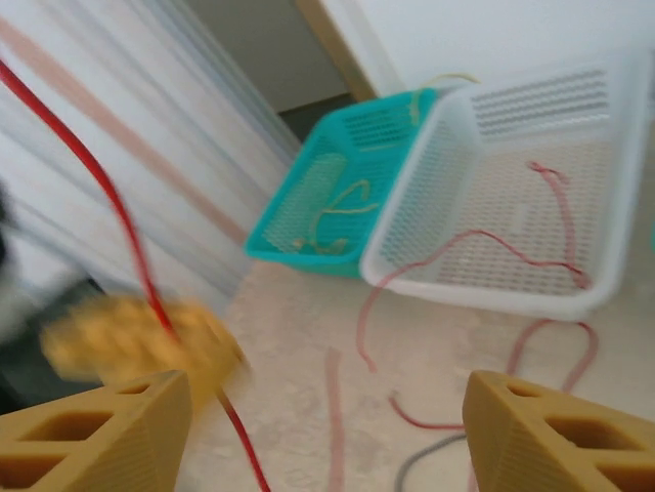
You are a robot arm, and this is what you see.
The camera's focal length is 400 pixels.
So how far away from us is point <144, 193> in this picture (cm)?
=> I'd say 75.1 cm.
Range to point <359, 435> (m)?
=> Roughly 0.484 m from the viewpoint.
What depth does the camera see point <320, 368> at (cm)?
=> Roughly 57.9 cm from the viewpoint.
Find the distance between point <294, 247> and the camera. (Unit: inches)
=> That's 29.7 in.
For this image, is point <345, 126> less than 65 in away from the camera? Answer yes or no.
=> Yes.
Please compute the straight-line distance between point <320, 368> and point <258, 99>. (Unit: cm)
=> Roughly 60.2 cm.
